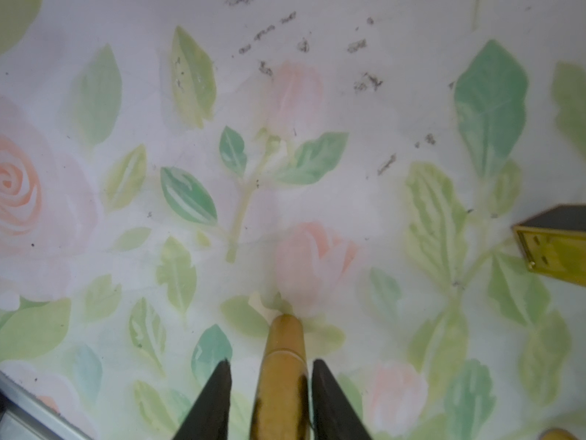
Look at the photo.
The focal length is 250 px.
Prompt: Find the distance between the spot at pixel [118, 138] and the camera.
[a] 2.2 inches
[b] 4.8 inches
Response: [b] 4.8 inches

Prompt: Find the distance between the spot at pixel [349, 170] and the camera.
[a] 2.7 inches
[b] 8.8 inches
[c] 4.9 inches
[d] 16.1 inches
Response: [c] 4.9 inches

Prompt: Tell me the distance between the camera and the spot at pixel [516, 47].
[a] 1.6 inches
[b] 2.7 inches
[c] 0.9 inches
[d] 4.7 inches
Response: [d] 4.7 inches

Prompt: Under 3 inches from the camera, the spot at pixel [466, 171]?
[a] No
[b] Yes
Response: [a] No

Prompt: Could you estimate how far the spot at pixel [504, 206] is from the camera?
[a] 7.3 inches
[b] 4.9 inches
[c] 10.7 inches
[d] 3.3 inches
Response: [b] 4.9 inches

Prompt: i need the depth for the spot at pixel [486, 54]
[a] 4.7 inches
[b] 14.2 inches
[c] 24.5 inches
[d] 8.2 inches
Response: [a] 4.7 inches

